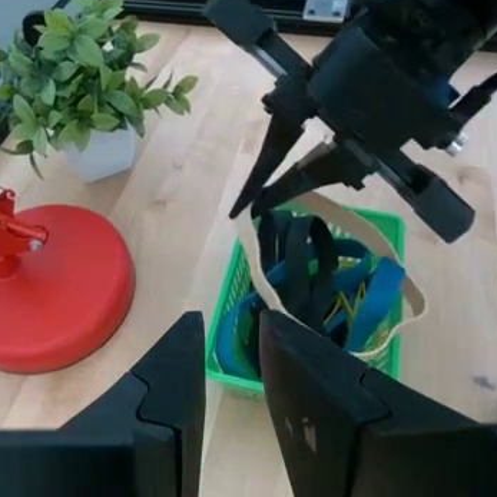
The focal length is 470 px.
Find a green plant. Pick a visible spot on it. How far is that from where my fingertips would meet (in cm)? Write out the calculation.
Where the fingertips would meet: at (228, 325), depth ≈ 11.0 cm
Green plant: at (75, 95), depth ≈ 36.3 cm
Ahead = object depth - fingertip depth = 36.3 - 11.0 = 25.3 cm
Right of the fingertips ≈ -9.7 cm
Down from the fingertips ≈ -13.6 cm
Distance = √(ahead² + right² + down²) = √(25.3² + (-9.7)² + (-13.6)²) = 30.3 cm
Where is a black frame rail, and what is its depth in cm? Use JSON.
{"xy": [158, 2], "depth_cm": 64.0}
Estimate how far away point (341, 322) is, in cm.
31.7
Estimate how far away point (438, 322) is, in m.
0.340
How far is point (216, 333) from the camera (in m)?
0.287
